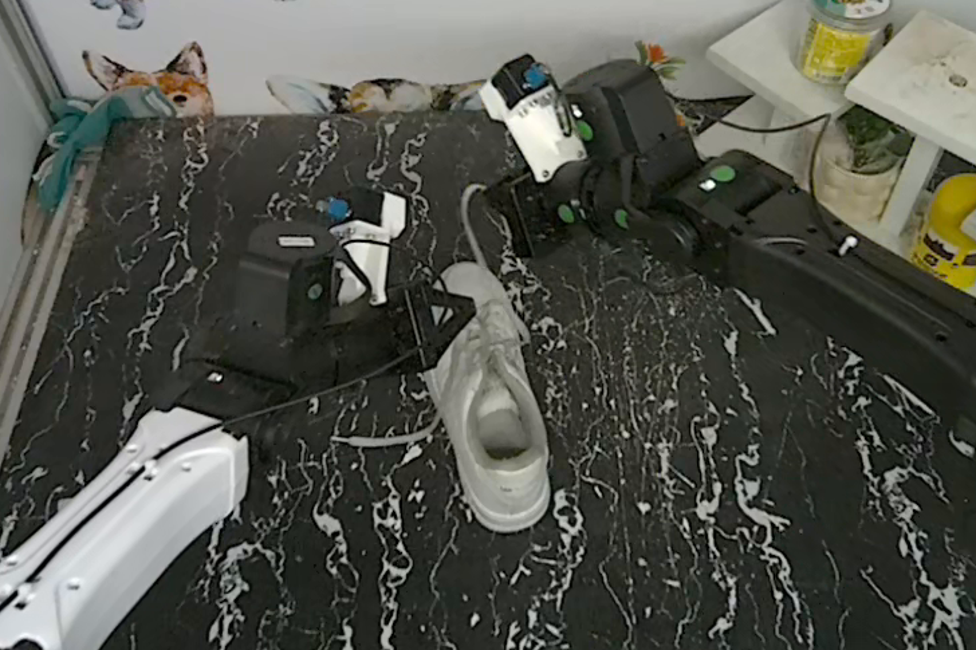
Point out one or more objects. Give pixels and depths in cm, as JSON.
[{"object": "white sneaker", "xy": [488, 382], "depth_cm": 89.9}, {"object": "teal cloth", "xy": [78, 123], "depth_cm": 120.7}]
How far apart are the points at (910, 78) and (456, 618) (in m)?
0.64
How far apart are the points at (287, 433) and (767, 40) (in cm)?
70.5
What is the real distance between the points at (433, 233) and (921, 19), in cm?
55.7
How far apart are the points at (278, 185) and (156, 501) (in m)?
0.67
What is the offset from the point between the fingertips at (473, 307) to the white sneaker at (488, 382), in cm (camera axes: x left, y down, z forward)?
-1.1, 7.5, 7.4
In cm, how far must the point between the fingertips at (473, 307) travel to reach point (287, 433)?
22.8
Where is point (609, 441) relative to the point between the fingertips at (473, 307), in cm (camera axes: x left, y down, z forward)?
-12.6, 14.4, 13.8
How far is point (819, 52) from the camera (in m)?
1.02
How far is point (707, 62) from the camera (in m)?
1.08
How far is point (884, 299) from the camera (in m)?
0.56
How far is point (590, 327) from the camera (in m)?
1.04
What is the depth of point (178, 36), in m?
1.17
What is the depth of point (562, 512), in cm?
91.6
